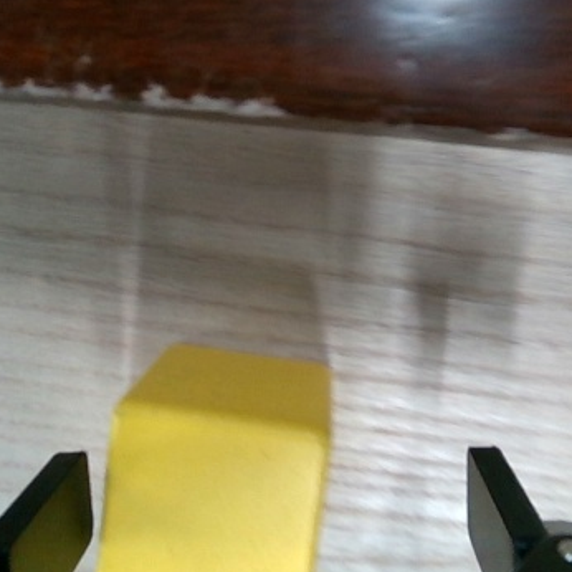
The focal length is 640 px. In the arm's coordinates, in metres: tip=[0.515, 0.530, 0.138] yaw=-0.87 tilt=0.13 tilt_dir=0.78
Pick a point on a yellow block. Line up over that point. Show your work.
Yellow block: pixel (224, 481)
Where the gripper would land: (279, 460)
Offset right in the image ≈ -0.010 m
Offset up in the image ≈ 0.005 m, after correcting for the viewing angle (in raw pixels, the point is below the landing spot)
Image right, in the arm's axes = (cos(yaw), sin(yaw)) = (cos(-0.87), sin(-0.87)) = (0.645, -0.764)
Image up, in the arm's axes = (-sin(yaw), cos(yaw)) = (0.764, 0.645)
Move = offset right × image right + offset up × image up = -0.010 × (0.645, -0.764) + 0.005 × (0.764, 0.645) = (-0.003, 0.011) m
Target = tip + move = (0.515, 0.530) + (-0.003, 0.011) = (0.512, 0.541) m
Length of the move = √((-0.003)² + 0.011²) = 0.011 m
Lined up before moving (within 0.02 m)? 0.011 < 0.02, so yes
